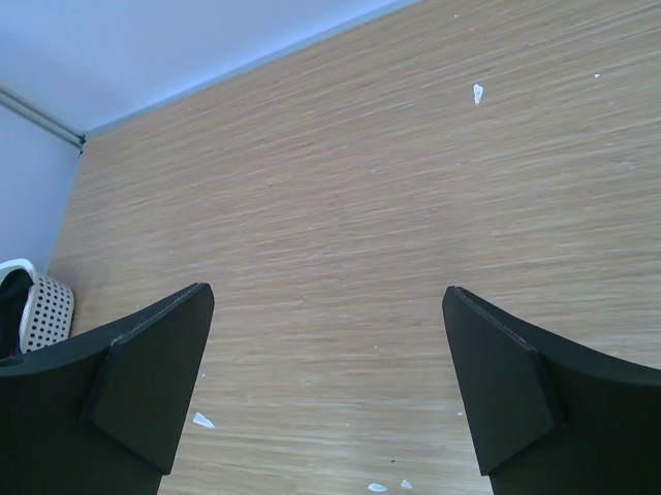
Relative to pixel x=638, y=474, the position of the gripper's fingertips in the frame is higher.
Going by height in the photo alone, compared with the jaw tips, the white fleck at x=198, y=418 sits lower.
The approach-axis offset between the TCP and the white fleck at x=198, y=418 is 2.8 inches.
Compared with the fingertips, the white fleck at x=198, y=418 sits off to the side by 6.3 inches left.
